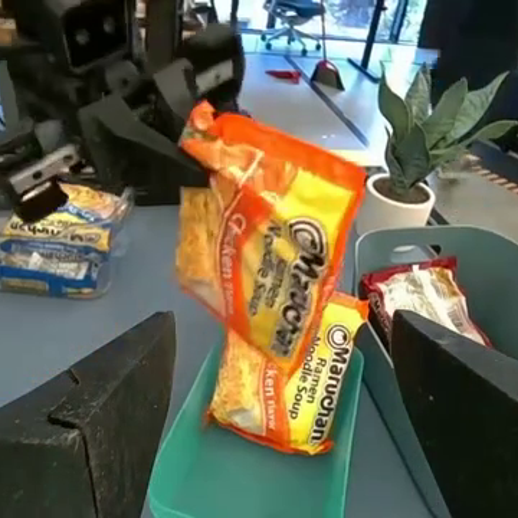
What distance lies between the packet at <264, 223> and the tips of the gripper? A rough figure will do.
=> around 13 centimeters
